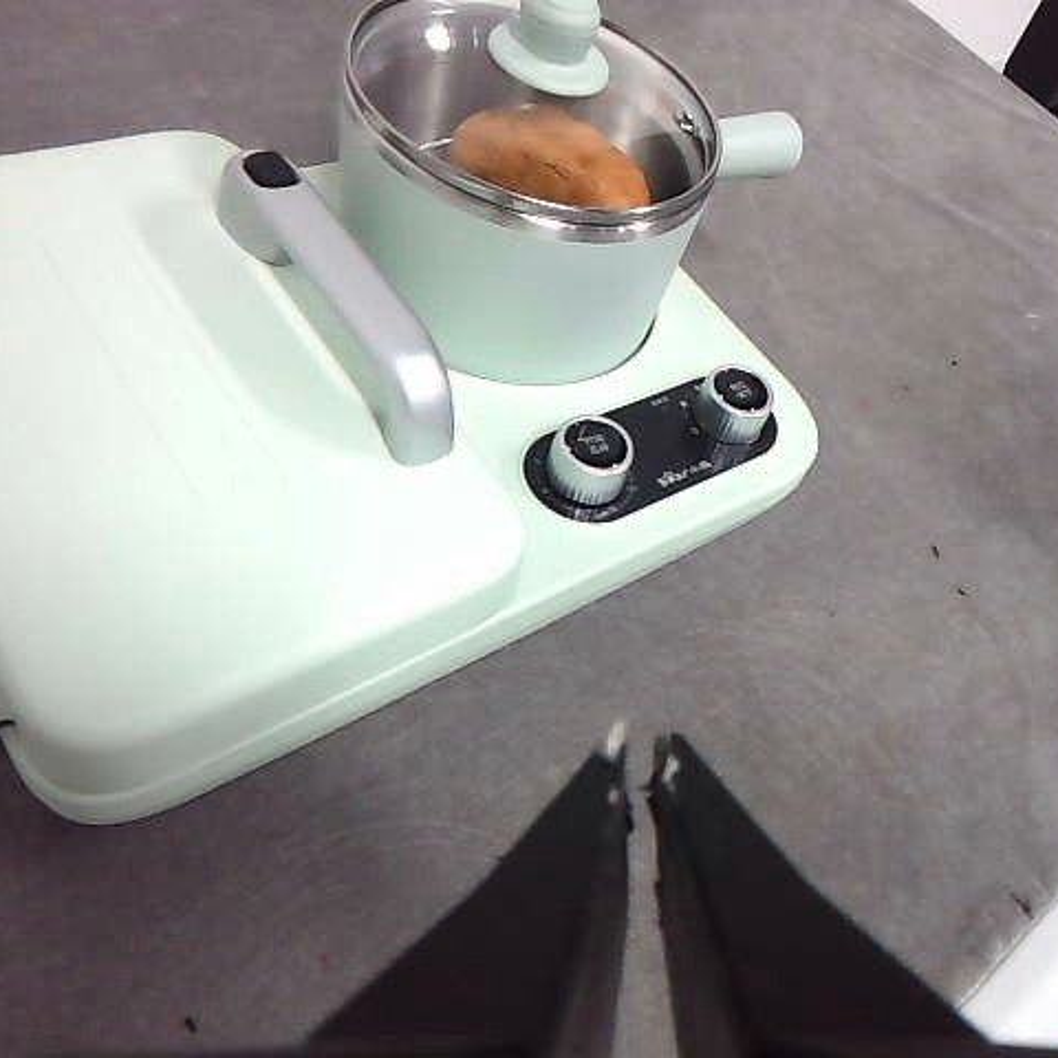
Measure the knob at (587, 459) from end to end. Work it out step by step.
True size ≈ 3.3 cm
Opposite edges: (548, 450), (628, 470)
Size in the image = sqrt((628 - 548)^2 + (470 - 450)^2) = 82 px
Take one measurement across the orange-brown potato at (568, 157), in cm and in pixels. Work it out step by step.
True size ≈ 8.3 cm
Opposite edges: (458, 126), (647, 180)
Size in the image = sqrt((647 - 458)^2 + (180 - 126)^2) = 197 px
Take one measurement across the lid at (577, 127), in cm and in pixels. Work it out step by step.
True size ≈ 15.2 cm
Opposite edges: (346, 78), (717, 157)
Size in the image = sqrt((717 - 346)^2 + (157 - 78)^2) = 379 px
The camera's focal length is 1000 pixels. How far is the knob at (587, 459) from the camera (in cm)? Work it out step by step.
Depth = focal length * true size / size in the image = 1000 * 3.3 / 82 = 40.2 cm
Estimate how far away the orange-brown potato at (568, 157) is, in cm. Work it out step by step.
Depth = focal length * true size / size in the image = 1000 * 8.3 / 197 = 42.1 cm
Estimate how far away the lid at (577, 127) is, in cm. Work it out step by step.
Depth = focal length * true size / size in the image = 1000 * 15.2 / 379 = 40.1 cm
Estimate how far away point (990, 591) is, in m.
0.53
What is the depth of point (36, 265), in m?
0.36
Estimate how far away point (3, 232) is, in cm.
36.2
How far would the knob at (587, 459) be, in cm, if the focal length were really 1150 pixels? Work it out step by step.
Depth = focal length * true size / size in the image = 1150 * 3.3 / 82 = 46.3 cm
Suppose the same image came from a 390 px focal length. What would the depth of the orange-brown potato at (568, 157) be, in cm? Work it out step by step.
Depth = focal length * true size / size in the image = 390 * 8.3 / 197 = 16.4 cm
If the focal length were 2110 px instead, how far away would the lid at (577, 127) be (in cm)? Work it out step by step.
Depth = focal length * true size / size in the image = 2110 * 15.2 / 379 = 84.6 cm
